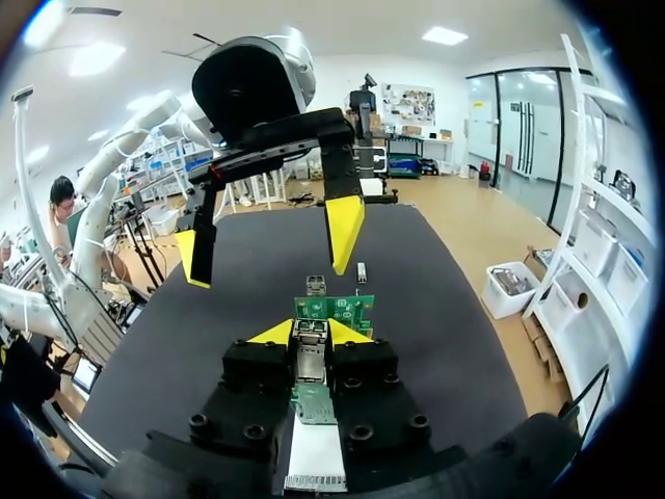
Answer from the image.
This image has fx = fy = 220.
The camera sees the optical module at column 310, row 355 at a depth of 10 cm.
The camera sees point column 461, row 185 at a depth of 308 cm.
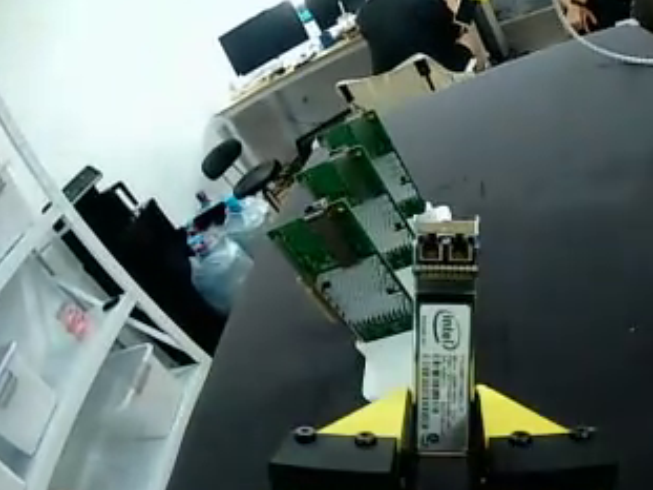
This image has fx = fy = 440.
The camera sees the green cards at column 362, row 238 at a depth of 28 cm.
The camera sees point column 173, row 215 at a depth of 239 cm.
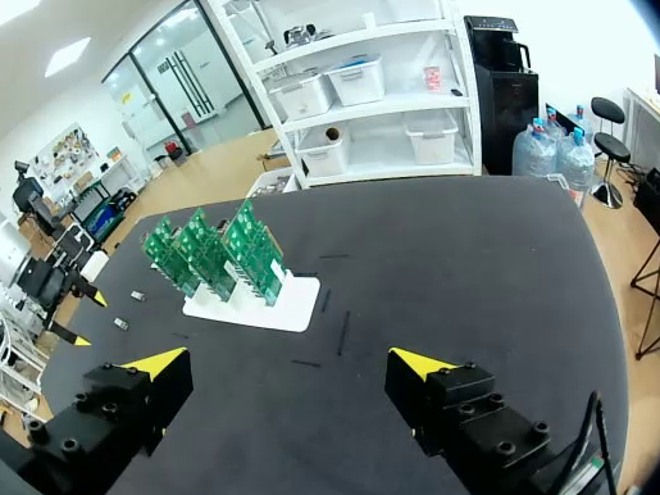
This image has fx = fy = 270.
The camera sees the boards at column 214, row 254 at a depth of 32 cm.
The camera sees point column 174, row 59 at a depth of 265 cm.
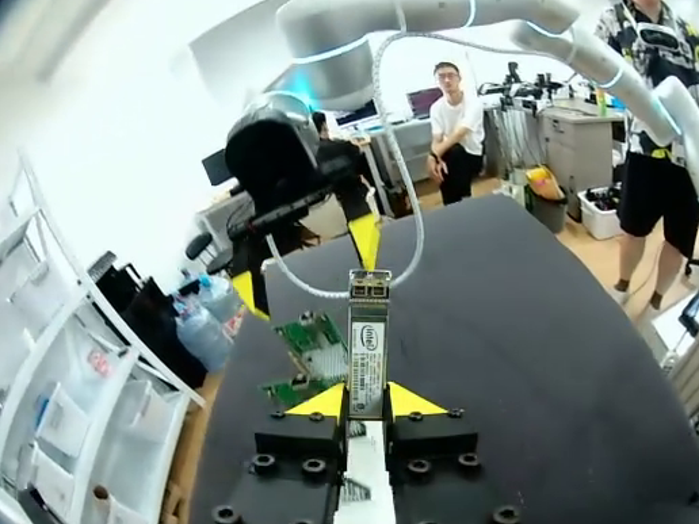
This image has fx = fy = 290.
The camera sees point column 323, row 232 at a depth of 179 cm.
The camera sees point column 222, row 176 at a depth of 270 cm.
